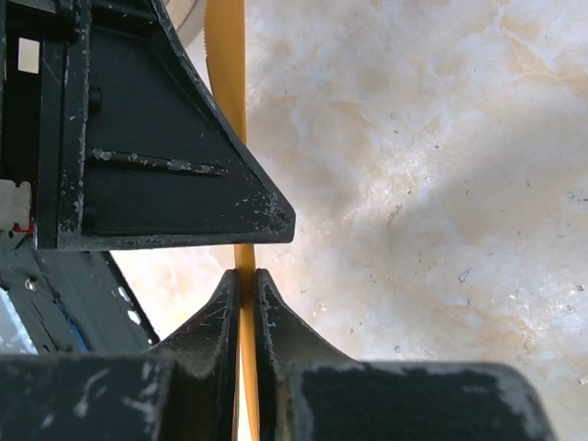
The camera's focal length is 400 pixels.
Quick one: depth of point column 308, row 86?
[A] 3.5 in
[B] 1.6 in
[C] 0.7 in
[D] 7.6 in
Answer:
D
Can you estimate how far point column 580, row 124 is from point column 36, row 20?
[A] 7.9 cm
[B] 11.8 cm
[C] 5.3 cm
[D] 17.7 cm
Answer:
D
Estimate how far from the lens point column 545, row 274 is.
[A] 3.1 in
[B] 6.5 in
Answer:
B
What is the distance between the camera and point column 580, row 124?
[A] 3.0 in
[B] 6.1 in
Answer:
B
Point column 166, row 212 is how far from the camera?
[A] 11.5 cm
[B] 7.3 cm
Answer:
A
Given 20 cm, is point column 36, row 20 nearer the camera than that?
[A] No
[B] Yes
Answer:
B
